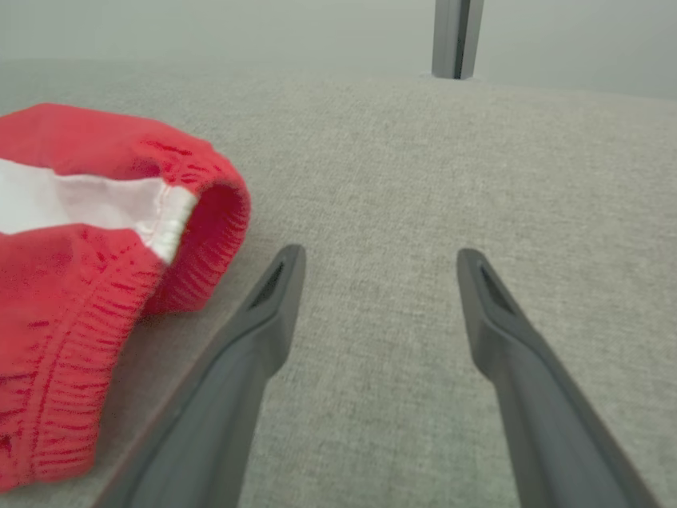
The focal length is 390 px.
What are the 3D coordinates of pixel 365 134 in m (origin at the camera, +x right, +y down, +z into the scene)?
(0.016, -0.073, 0.234)

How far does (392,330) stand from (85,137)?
14.5 cm

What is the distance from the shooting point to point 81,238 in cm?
11.9

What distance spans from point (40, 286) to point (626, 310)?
192 millimetres

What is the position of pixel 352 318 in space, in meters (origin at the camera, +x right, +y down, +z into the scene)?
(0.005, 0.023, 0.145)

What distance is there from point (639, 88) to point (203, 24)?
0.670m

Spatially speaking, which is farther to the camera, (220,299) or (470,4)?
(470,4)

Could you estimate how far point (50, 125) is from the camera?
0.189 meters

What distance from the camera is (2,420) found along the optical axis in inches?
4.20

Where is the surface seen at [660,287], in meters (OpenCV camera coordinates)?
(0.125, 0.013, 0.137)

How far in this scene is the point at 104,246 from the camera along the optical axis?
120 mm

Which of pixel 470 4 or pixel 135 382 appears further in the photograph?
pixel 470 4

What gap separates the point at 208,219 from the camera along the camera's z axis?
0.453 feet

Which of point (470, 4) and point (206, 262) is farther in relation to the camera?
point (470, 4)

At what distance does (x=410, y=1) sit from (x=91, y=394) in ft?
1.901

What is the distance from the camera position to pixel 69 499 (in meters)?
0.117

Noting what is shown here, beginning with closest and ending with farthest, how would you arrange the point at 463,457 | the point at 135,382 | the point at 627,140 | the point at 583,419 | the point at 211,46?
1. the point at 583,419
2. the point at 463,457
3. the point at 135,382
4. the point at 627,140
5. the point at 211,46

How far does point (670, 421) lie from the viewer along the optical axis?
10.7cm

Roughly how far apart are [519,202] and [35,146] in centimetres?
22.8

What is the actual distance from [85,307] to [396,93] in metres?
0.244

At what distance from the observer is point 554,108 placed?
25.0 centimetres

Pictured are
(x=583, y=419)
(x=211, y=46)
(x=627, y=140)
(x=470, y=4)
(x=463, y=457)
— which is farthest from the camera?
(x=211, y=46)

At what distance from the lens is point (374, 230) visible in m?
0.175
